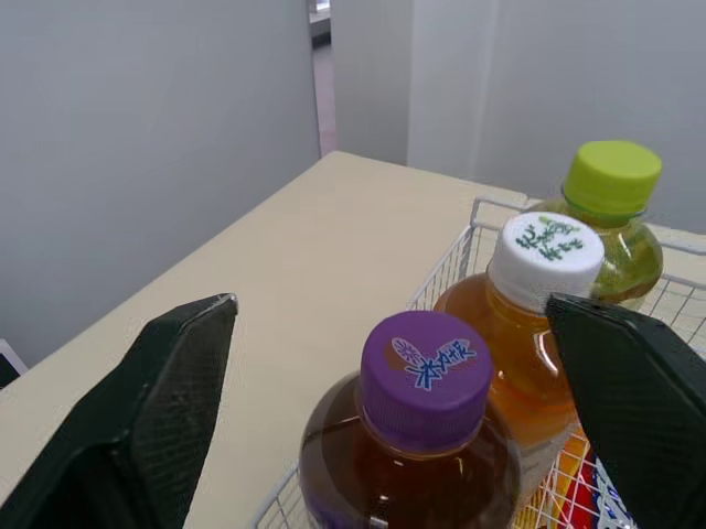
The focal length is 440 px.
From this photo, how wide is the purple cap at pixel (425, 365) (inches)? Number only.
1.1
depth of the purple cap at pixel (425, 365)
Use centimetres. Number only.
9.3
